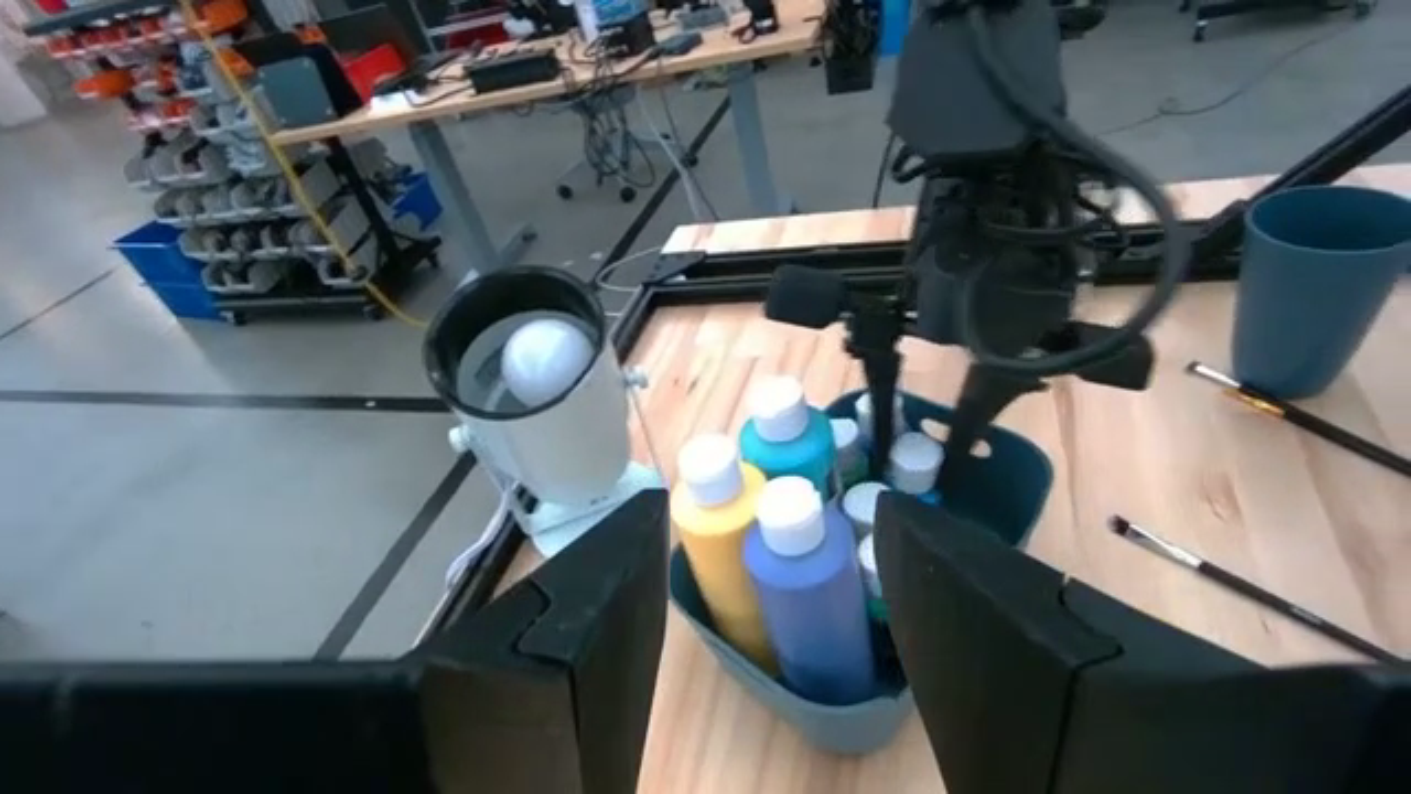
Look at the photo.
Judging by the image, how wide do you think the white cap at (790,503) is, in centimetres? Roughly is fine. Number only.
3
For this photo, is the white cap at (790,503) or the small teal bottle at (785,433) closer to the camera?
white cap
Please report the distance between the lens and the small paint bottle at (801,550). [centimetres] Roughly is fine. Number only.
31
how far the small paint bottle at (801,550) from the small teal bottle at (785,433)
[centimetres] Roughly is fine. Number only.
7
